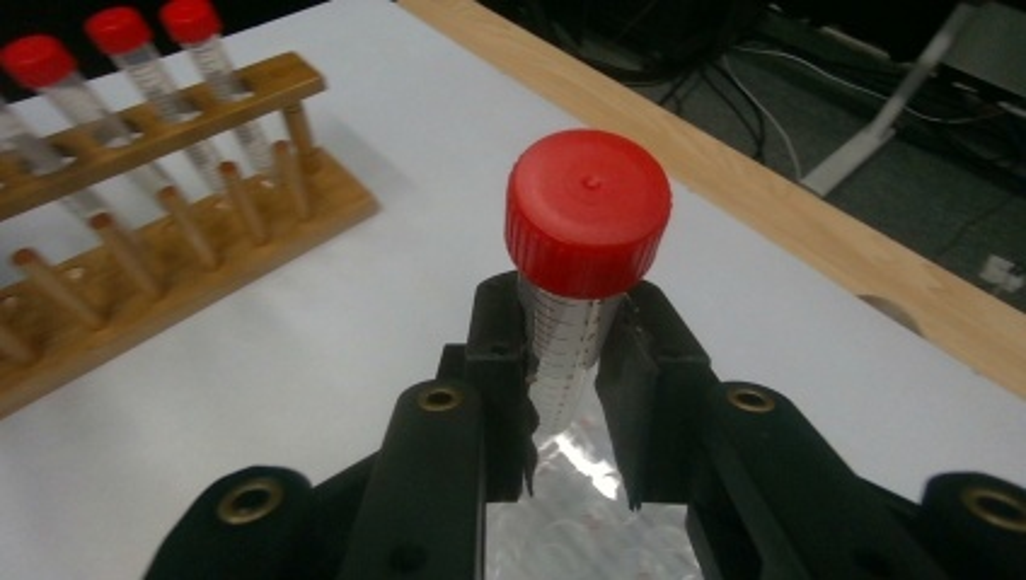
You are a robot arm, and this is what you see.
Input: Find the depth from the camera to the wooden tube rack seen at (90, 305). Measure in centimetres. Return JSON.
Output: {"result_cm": 26.0}
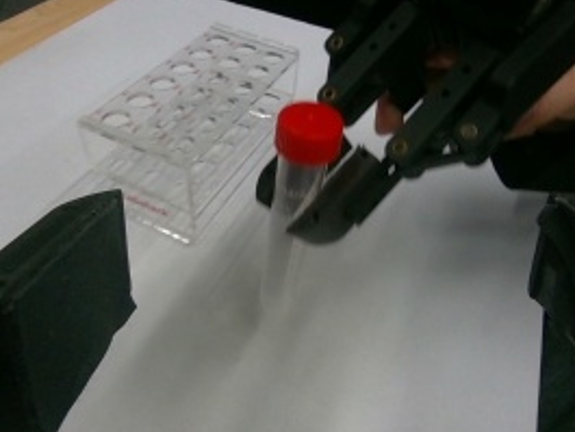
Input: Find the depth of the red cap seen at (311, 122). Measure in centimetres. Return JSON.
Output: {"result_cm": 14.4}
